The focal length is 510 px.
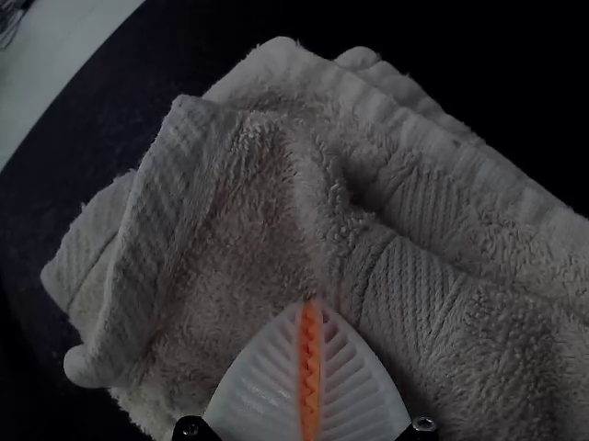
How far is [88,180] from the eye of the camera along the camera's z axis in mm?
258

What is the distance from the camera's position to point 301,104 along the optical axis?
16.1 centimetres

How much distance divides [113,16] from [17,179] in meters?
0.197

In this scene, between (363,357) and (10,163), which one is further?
(10,163)

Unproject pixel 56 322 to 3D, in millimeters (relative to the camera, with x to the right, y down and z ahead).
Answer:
(-124, 47, 226)

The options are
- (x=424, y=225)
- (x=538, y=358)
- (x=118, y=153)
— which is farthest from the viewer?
(x=118, y=153)

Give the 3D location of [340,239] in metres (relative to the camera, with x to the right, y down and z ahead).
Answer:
(0.010, 0.002, 0.134)

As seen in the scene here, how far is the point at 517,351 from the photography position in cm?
10.9

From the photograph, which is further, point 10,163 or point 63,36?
point 63,36

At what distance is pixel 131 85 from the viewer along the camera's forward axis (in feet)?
0.926

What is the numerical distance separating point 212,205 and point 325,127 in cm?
4.4

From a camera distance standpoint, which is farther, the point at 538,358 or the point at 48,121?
the point at 48,121

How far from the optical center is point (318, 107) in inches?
6.27

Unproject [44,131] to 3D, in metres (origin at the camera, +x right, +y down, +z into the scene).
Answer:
(-0.196, -0.075, 0.335)

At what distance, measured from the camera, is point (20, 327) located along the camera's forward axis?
0.242m

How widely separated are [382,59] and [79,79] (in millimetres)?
267

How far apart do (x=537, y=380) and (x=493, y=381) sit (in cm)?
1.3

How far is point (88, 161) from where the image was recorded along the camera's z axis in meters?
0.269

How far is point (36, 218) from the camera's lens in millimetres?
278

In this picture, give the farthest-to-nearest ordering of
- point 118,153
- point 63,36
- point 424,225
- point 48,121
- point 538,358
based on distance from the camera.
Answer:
1. point 63,36
2. point 48,121
3. point 118,153
4. point 424,225
5. point 538,358

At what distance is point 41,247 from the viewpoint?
0.260m

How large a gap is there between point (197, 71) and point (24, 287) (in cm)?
16.0
